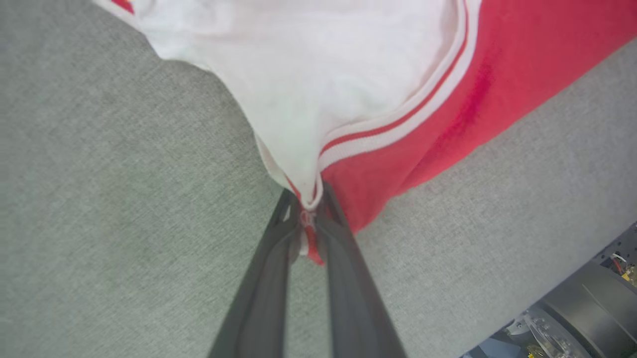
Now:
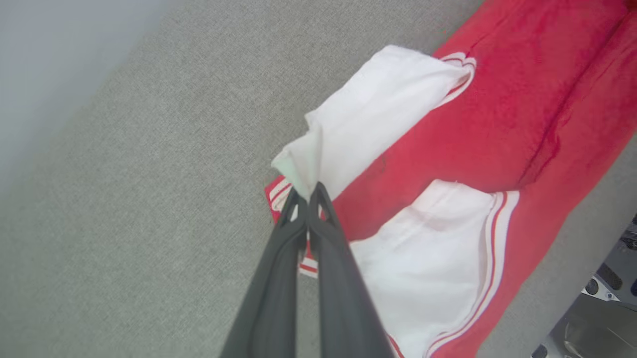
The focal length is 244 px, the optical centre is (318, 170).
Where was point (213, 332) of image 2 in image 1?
[109, 236]
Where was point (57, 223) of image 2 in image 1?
out of view
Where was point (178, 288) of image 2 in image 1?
[48, 157]
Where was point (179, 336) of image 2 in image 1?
[53, 235]
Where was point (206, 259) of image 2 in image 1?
[98, 112]
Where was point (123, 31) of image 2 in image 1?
out of view
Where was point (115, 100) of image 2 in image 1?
out of view
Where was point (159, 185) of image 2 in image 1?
out of view
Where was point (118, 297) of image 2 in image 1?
out of view
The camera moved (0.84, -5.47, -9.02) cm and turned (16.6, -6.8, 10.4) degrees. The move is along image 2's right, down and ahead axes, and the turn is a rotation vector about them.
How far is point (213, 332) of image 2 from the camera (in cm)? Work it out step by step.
Same point in image 1: (109, 236)
Lens distortion: too large to triangulate
Depth ≈ 20.5 cm
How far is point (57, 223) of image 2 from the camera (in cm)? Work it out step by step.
Same point in image 1: out of view, so can't triangulate
Depth ≈ 23.8 cm
